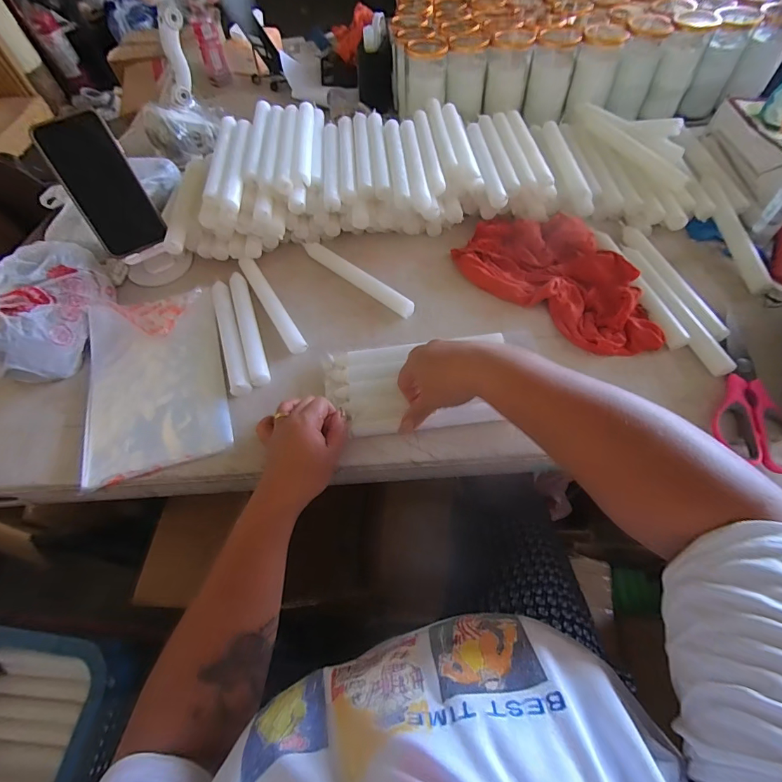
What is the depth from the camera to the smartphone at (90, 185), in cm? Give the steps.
Opposite edges: (60, 117), (144, 251)
Real size across the line of sight ≈ 19.7 cm
Size in pixels = √((144 − 60)² + (251 − 117)²) = 158 px
Focal length ≈ 400 px
Depth = focal length × real size / size in pixels = 400 × 19.7 / 158 = 49.9 cm
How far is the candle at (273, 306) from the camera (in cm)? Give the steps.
Opposite edges: (242, 257), (301, 352)
Real size across the line of sight ≈ 14.8 cm
Size in pixels = √((301 − 242)² + (352 − 257)²) = 112 px
Depth = focal length × real size / size in pixels = 400 × 14.8 / 112 = 52.9 cm
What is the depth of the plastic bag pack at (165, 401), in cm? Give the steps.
Opposite edges: (206, 288), (82, 488)
Real size across the line of sight ≈ 27.8 cm
Size in pixels = √((206 − 82)² + (488 − 288)²) = 235 px
Depth = focal length × real size / size in pixels = 400 × 27.8 / 235 = 47.3 cm
